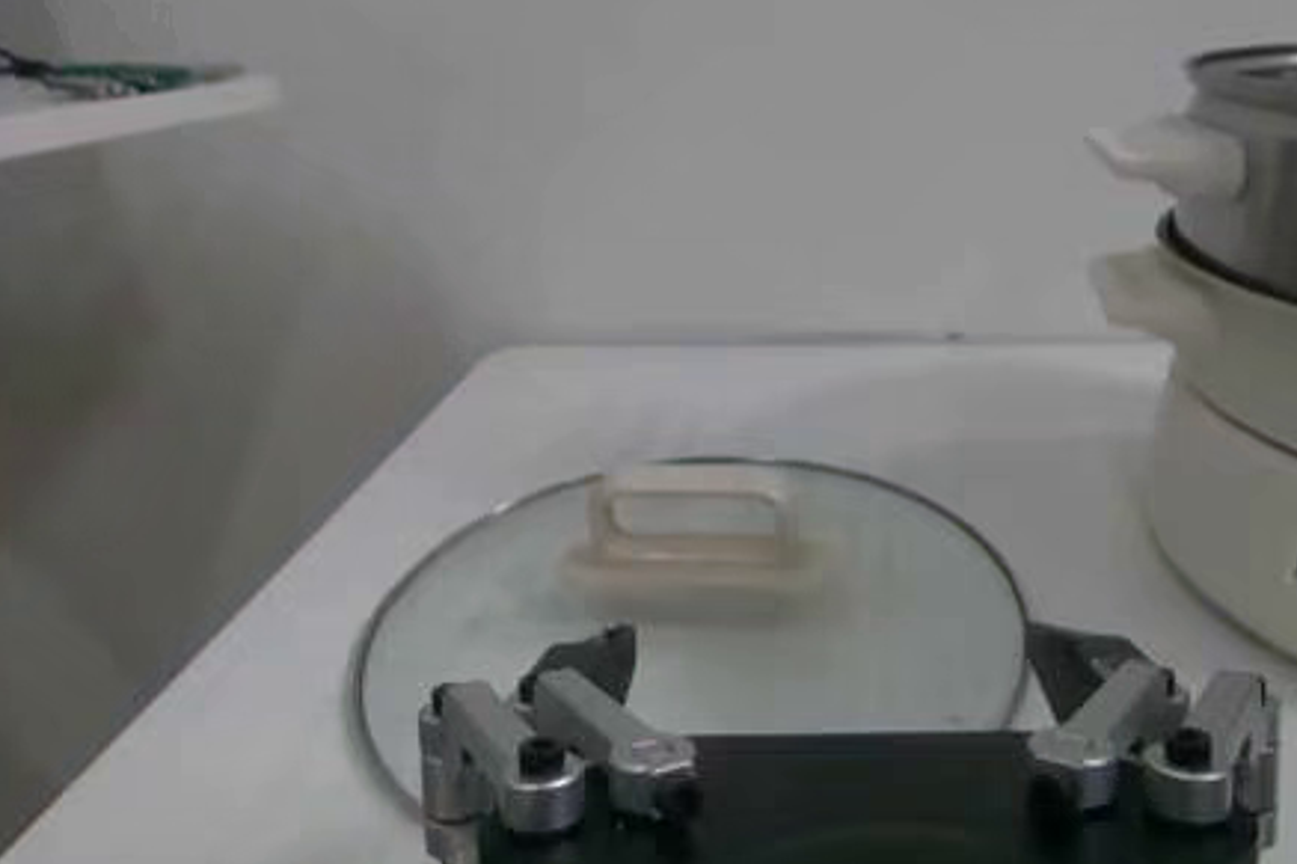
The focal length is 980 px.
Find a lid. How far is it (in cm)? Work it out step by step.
Position in the image: (817, 598)
Opposite edges: (353, 660), (1006, 572)
Size in pixels = √((1006 - 353)² + (660 - 572)²) = 659 px
Physical size ≈ 28.7 cm
Depth = focal length × physical size / size in pixels = 980 × 28.7 / 659 = 42.7 cm
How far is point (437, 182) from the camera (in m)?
0.720
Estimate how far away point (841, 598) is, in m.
0.436
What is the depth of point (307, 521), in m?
0.841
